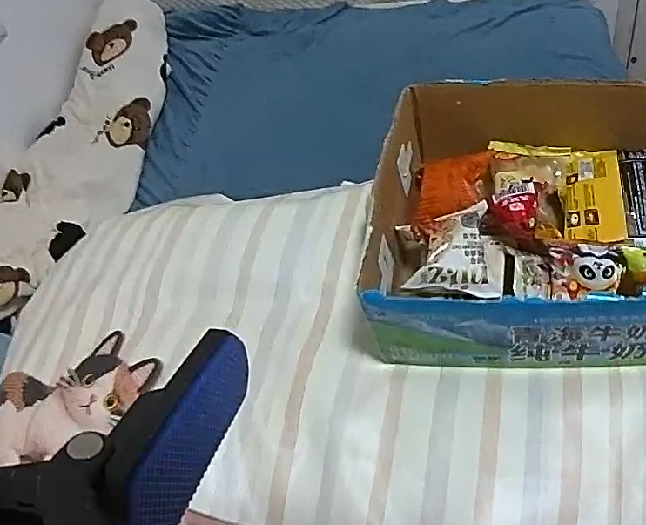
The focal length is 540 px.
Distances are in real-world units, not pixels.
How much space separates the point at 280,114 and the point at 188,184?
11.22 inches

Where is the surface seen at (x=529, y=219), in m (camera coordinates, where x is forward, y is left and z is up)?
(0.425, -0.173, 0.034)

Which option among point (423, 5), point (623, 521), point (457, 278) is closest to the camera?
point (623, 521)

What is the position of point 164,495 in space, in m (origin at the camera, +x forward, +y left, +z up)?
(0.085, 0.030, -0.041)

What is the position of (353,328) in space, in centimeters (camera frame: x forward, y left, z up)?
(47.6, -2.6, -5.9)

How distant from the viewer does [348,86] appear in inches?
50.56

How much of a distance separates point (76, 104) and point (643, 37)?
195.4cm

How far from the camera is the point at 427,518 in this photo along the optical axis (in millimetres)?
365

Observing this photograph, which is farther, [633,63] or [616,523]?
[633,63]

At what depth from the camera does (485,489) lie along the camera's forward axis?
14.37 inches

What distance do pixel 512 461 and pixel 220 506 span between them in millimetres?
233

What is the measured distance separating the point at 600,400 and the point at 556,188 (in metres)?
0.219

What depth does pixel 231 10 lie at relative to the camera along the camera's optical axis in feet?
5.215

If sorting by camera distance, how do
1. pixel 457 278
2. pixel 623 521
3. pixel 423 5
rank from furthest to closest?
pixel 423 5, pixel 457 278, pixel 623 521

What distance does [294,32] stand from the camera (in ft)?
4.924

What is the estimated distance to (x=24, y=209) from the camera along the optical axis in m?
1.095

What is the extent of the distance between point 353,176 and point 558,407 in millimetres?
779

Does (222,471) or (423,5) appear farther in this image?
(423,5)

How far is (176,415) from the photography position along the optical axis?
93 mm

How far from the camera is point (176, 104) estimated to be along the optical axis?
4.522 ft

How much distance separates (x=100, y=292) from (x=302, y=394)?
10.18 inches

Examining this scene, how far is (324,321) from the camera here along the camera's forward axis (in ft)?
1.595

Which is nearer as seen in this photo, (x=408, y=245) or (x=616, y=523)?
(x=616, y=523)
